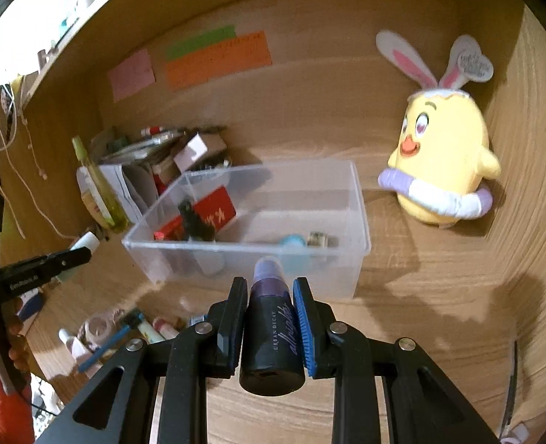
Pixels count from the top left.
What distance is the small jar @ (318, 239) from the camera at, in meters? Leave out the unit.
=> 0.263
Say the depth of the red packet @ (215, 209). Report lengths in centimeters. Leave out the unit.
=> 31.8
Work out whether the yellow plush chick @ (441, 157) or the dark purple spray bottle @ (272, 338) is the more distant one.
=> yellow plush chick
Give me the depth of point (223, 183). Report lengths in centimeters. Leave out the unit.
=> 33.9
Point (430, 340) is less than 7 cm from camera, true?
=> nope
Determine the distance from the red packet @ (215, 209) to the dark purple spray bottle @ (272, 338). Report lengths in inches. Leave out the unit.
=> 10.2
